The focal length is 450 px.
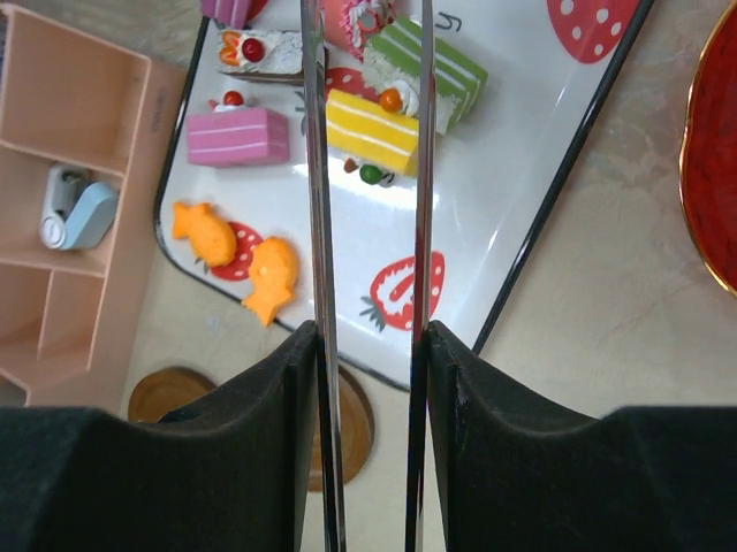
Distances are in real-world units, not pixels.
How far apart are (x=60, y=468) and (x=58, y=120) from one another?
1.239 feet

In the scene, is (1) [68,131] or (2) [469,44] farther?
(1) [68,131]

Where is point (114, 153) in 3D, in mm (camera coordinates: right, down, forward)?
(-215, -106, 368)

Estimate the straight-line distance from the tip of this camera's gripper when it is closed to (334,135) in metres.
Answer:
0.170

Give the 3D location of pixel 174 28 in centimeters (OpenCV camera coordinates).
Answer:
(-15.3, -19.3, 33.9)

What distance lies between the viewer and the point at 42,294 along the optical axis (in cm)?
36.6

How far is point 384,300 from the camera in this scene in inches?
12.32

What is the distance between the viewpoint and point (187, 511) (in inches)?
1.99

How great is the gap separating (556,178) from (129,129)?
32.7cm

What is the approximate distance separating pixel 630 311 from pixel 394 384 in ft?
0.501

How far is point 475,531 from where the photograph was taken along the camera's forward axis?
0.252 ft

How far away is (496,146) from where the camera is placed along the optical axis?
275 millimetres

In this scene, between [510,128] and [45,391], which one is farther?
[45,391]

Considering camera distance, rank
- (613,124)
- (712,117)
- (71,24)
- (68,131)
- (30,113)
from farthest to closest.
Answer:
(71,24) > (68,131) > (30,113) > (613,124) > (712,117)

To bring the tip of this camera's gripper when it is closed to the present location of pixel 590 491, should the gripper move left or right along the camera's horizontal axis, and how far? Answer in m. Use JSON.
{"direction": "right", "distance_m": 0.020}

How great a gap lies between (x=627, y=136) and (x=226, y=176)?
10.61 inches

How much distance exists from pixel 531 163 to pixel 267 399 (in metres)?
0.237

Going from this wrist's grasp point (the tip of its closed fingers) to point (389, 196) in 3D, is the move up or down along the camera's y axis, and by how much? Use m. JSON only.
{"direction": "up", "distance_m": 0.073}

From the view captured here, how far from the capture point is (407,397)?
0.322 m

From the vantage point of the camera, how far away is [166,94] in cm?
32.1

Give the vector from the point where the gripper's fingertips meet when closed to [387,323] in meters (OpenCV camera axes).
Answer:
(0.009, 0.013, 0.165)

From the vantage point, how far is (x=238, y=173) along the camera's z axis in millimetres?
336

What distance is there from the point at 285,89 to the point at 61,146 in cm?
17.0

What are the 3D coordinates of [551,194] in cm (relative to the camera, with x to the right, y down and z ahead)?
(10.0, -5.0, 25.7)

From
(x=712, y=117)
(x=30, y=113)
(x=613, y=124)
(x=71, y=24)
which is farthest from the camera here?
(x=71, y=24)

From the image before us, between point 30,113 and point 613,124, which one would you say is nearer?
point 613,124

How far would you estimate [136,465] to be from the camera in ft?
0.132
